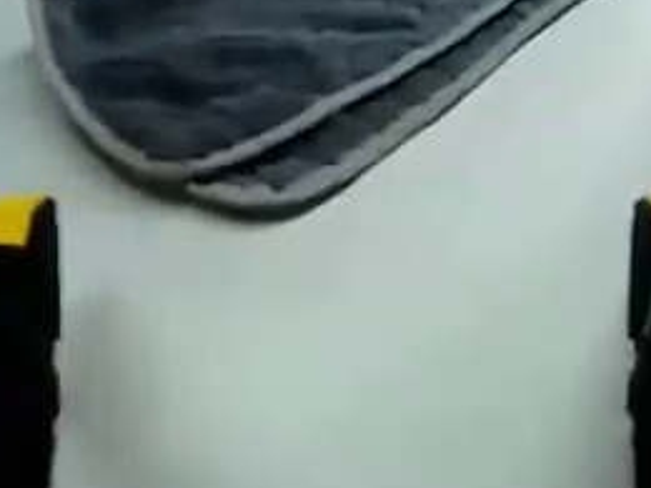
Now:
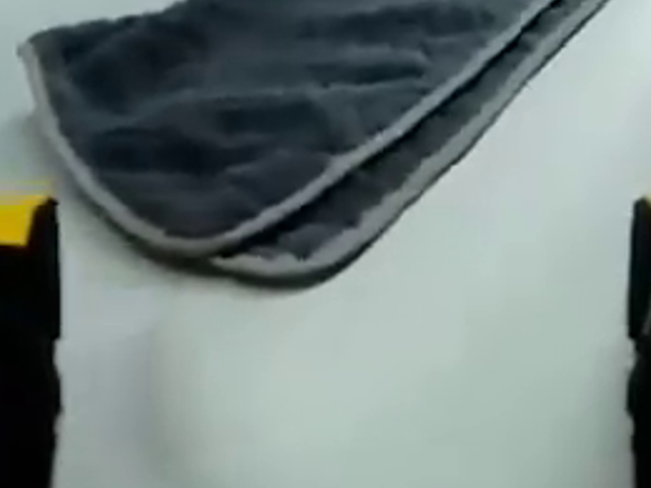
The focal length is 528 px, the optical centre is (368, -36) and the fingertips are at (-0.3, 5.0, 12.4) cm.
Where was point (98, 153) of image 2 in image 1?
[89, 82]
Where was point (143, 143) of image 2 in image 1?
[132, 73]
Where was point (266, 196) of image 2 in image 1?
[247, 128]
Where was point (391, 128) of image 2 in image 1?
[378, 76]
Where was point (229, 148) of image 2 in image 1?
[215, 83]
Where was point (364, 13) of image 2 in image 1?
out of view
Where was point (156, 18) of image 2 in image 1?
out of view
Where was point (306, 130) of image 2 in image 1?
[292, 70]
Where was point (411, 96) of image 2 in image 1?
[402, 47]
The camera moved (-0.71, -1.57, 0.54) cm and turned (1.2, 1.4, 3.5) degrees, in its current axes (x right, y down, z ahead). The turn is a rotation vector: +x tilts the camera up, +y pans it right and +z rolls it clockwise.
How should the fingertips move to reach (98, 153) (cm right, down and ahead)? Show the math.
In image 1: (89, 82)
Lens distortion: too large to triangulate
Estimated depth ≈ 16.9 cm
Right of the camera ≈ -10.1 cm
Down from the camera ≈ 7.1 cm
Offset = (right, down, depth) - fingertips = (-10.1, 7.1, 16.9) - (-0.3, 5.0, 12.4) = (-9.8, 2.1, 4.5) cm
Between the fingers? no
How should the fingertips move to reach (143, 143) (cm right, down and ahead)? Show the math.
In image 1: (132, 73)
Lens distortion: too large to triangulate
Estimated depth ≈ 17.7 cm
Right of the camera ≈ -8.4 cm
Down from the camera ≈ 6.7 cm
Offset = (right, down, depth) - fingertips = (-8.4, 6.7, 17.7) - (-0.3, 5.0, 12.4) = (-8.1, 1.7, 5.3) cm
Between the fingers? no
